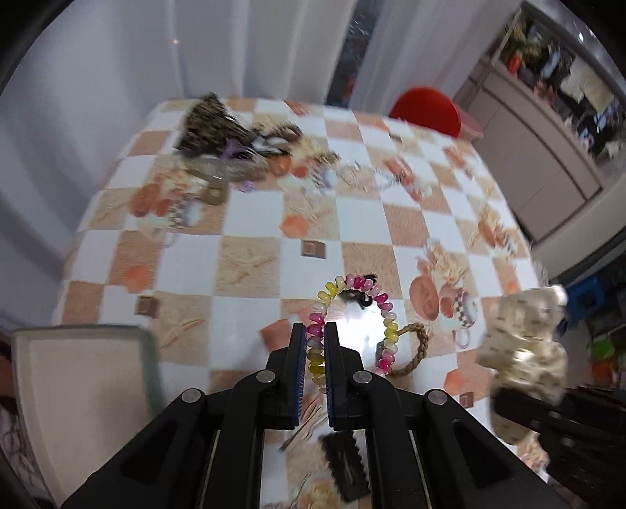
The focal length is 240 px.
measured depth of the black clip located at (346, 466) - 15.8 cm
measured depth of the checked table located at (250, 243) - 23.8 cm
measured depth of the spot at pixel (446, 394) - 6.4 cm
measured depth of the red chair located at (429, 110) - 78.7 cm
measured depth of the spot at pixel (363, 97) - 65.8 cm
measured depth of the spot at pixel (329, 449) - 16.3 cm
